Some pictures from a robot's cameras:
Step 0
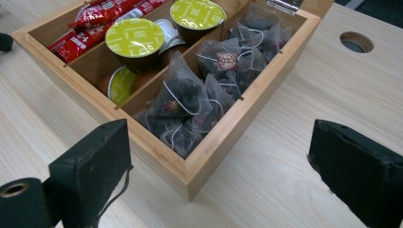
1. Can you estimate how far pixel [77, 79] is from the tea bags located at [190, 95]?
96 millimetres
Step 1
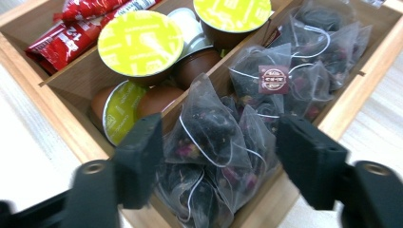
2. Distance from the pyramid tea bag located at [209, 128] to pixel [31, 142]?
178 millimetres
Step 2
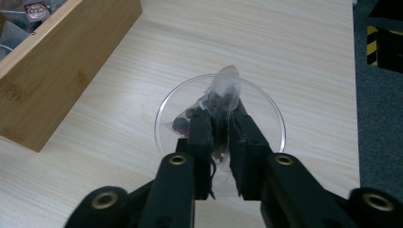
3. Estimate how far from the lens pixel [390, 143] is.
906 millimetres
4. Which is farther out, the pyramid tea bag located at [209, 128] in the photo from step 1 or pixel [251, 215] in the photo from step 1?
the pyramid tea bag located at [209, 128] in the photo from step 1
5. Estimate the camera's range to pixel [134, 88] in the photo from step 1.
155 millimetres
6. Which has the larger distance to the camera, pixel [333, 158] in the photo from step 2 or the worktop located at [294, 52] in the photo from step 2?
the worktop located at [294, 52] in the photo from step 2
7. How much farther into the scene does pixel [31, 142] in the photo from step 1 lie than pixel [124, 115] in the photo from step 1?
39 millimetres
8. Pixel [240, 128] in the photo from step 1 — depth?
121 millimetres
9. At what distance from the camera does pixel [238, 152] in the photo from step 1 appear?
116 millimetres
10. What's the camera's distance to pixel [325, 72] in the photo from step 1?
131 millimetres
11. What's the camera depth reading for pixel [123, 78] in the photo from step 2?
243 millimetres
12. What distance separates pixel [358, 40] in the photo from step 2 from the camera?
1223 millimetres
